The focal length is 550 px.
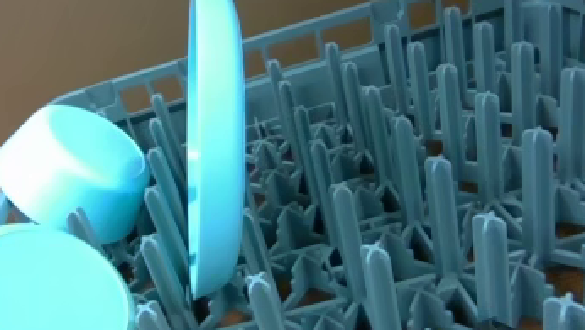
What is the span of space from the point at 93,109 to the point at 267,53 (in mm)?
177

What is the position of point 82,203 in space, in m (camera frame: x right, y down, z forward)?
(-0.143, 0.027, 0.358)

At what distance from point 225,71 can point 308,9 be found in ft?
1.25

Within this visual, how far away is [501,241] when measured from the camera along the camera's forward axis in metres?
0.26

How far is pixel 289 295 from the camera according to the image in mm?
356

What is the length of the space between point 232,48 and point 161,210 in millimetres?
133

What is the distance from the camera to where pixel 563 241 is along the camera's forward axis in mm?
343

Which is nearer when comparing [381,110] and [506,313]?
[506,313]

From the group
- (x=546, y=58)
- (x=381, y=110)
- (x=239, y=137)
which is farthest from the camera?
(x=546, y=58)

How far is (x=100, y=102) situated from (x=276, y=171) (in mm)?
194

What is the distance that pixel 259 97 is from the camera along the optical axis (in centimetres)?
53.2

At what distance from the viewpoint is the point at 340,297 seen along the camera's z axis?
342mm

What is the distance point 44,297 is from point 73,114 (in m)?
0.18

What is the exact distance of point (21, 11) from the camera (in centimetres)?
52.2

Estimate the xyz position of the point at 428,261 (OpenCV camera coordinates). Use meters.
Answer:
(0.082, 0.060, 0.361)

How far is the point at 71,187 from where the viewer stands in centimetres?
35.3

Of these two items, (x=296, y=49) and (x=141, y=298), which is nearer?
(x=141, y=298)

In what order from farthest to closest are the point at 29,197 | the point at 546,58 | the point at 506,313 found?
the point at 546,58 > the point at 29,197 > the point at 506,313

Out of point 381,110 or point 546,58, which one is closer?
point 381,110

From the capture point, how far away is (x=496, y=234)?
0.833 ft

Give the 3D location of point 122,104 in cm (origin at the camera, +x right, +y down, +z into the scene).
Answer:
(-16.5, -5.9, 51.4)

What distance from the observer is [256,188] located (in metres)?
0.45

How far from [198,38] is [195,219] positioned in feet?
0.28
